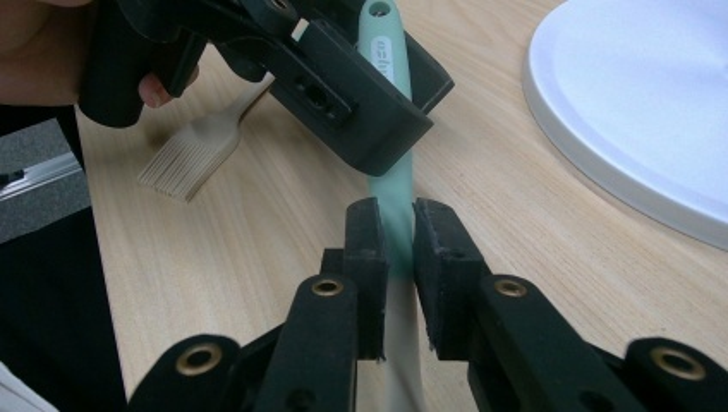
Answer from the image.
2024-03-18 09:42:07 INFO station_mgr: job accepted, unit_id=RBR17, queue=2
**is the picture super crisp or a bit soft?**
it's a bit soft and grainy, but the main objects are still easy to make out.

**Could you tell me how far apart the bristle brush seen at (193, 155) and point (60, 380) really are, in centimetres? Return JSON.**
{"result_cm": 14.5}

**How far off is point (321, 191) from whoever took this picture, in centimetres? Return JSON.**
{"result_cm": 17.2}

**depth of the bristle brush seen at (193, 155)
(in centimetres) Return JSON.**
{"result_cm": 18.4}

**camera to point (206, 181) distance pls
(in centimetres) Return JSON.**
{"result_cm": 18.1}

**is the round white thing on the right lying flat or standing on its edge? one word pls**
flat

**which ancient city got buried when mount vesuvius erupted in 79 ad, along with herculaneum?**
pompeii was buried along with herculaneum in that eruption.

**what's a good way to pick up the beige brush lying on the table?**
grip it by the handle

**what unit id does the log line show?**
the unit id in the log line is RBR17.

